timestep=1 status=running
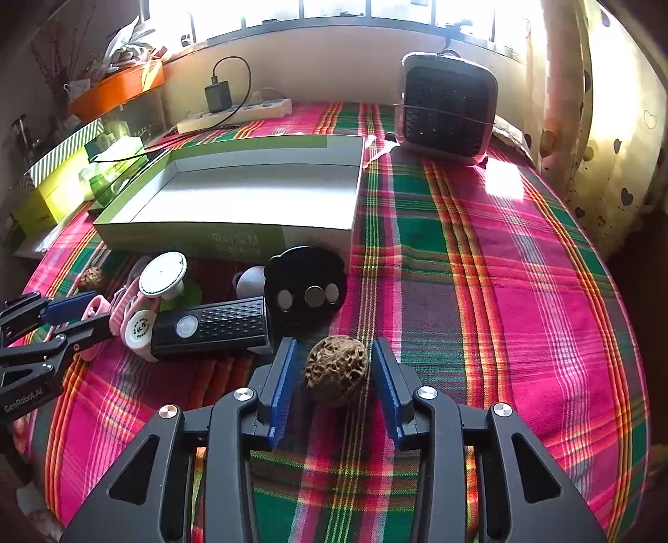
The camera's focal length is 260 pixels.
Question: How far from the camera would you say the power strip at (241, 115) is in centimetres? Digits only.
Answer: 40.1

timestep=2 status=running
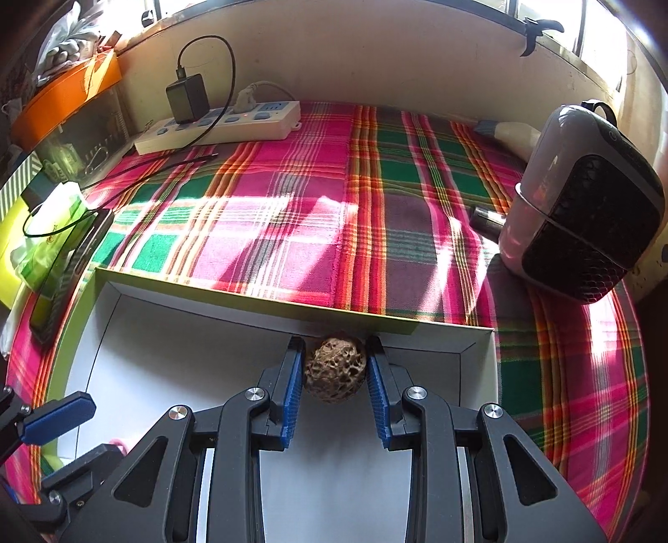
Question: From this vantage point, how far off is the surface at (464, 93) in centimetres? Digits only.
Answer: 27.0

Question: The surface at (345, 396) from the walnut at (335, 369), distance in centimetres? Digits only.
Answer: 1.4

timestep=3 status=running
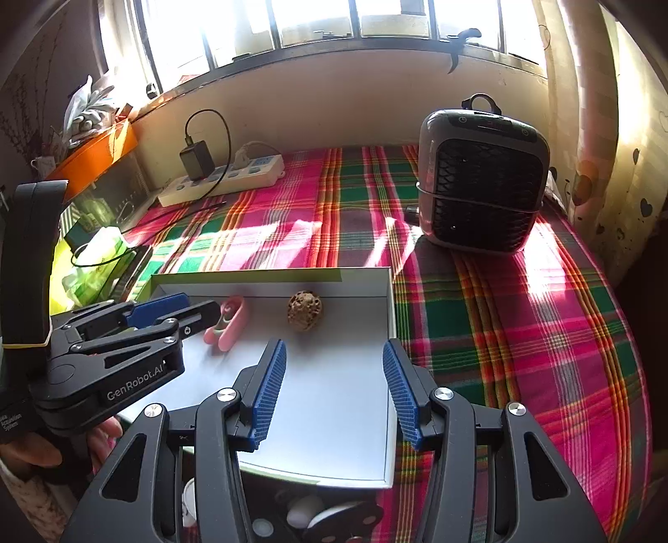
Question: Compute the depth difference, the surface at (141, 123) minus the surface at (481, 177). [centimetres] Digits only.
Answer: 21.8

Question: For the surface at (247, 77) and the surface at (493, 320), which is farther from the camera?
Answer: surface at (247, 77)

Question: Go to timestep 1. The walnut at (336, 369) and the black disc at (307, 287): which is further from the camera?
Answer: black disc

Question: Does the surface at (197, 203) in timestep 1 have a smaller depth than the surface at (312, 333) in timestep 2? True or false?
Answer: False.

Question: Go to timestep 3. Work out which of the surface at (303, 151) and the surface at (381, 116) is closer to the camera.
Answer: surface at (381, 116)

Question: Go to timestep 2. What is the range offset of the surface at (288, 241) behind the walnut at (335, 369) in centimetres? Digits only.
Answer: 7.5

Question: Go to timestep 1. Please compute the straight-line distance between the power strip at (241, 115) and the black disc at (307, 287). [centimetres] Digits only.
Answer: 44.9

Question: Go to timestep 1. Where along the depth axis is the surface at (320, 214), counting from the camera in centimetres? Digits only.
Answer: 19.7

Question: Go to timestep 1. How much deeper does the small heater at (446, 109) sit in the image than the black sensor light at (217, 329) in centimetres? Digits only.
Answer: 10.0

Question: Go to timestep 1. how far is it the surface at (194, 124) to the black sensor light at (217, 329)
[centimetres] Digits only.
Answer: 52.8

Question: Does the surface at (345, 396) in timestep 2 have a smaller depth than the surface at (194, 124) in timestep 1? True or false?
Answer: True.

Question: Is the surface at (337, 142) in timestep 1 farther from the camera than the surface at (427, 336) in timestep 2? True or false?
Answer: True.

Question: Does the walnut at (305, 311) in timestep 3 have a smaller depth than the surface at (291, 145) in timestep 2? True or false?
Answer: True.

